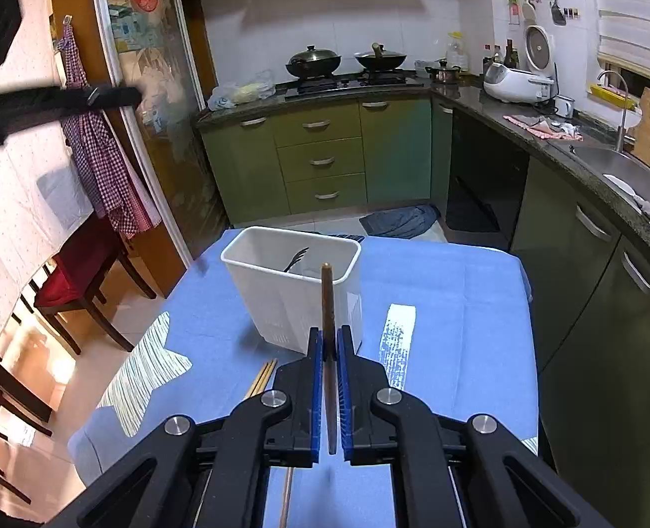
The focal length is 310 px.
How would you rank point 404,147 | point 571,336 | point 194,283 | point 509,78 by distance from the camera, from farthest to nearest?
point 404,147, point 509,78, point 571,336, point 194,283

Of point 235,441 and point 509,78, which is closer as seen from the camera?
point 235,441

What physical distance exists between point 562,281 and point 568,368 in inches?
9.66

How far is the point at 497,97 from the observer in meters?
1.064

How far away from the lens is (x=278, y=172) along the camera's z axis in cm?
166.8

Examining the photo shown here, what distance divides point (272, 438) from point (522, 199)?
3.280 ft

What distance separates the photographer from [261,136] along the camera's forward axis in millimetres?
1517

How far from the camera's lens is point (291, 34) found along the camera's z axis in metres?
1.553

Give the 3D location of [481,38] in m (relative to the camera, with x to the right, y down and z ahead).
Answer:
(0.951, -1.370, 1.310)

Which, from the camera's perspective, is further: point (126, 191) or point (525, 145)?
point (126, 191)

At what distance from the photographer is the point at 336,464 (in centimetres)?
27.5

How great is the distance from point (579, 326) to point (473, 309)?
48.0cm

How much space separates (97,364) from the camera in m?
1.269

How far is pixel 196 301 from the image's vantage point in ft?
1.630

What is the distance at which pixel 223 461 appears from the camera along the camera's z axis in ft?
0.207

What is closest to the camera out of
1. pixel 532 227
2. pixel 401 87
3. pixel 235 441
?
pixel 235 441

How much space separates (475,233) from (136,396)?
1.339 m

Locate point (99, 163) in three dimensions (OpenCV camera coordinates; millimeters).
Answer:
(-878, -390, 912)

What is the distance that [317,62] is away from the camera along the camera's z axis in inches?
54.64

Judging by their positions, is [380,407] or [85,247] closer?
[380,407]

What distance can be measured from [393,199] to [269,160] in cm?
77.3

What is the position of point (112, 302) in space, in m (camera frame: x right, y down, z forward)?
(-1.362, 0.244, 1.622)

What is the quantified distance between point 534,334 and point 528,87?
1.021 metres
